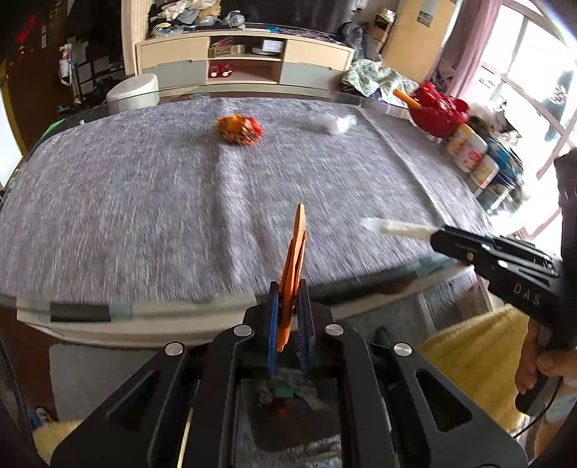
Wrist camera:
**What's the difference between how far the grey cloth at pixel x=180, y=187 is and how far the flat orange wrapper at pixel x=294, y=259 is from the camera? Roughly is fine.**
121 millimeters

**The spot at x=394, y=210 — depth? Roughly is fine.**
277 millimeters

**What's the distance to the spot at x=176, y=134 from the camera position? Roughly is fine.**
292 millimeters

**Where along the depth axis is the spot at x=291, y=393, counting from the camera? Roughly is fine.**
395 millimeters

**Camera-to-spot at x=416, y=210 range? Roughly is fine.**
288 millimeters

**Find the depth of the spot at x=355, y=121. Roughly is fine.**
420 millimeters

